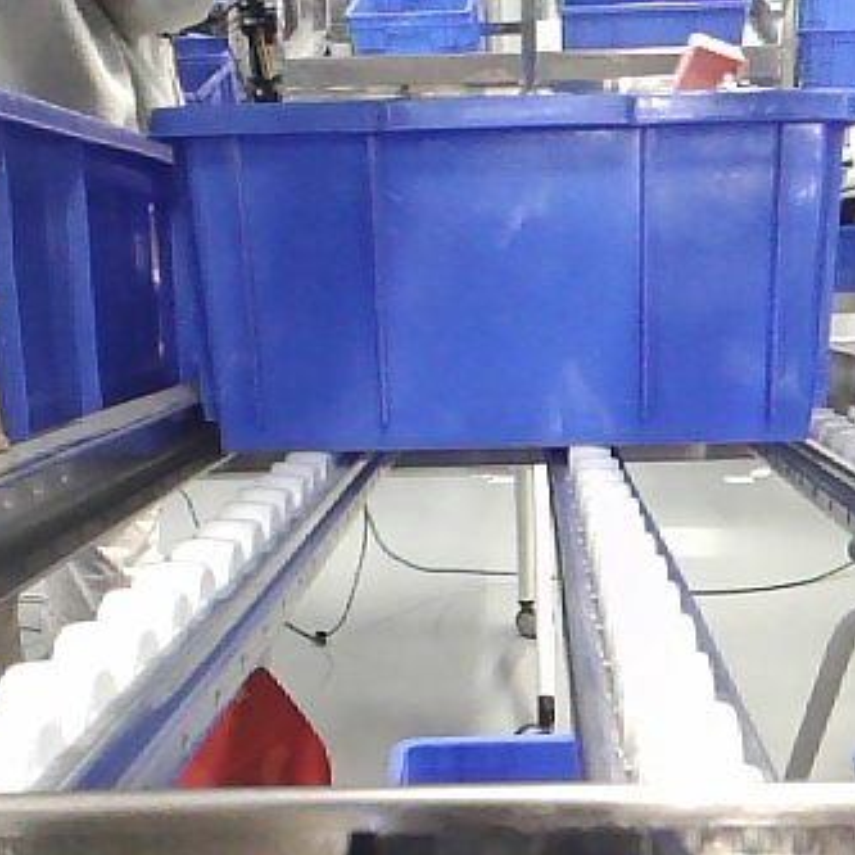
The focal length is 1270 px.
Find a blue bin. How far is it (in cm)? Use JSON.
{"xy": [496, 268], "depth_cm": 67.6}
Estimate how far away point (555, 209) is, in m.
0.661
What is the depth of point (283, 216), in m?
0.673
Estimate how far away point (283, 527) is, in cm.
56.8
